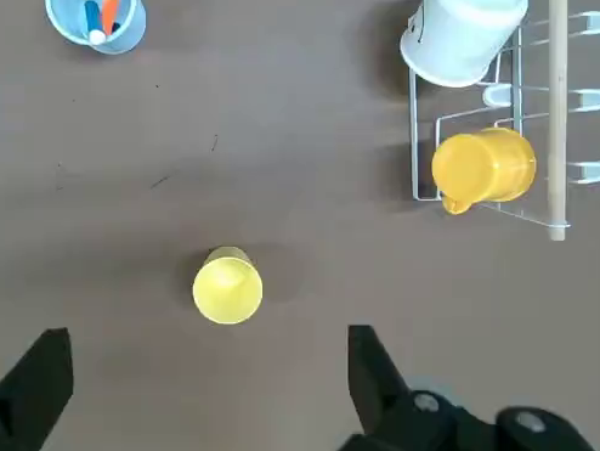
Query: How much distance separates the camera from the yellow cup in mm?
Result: 549
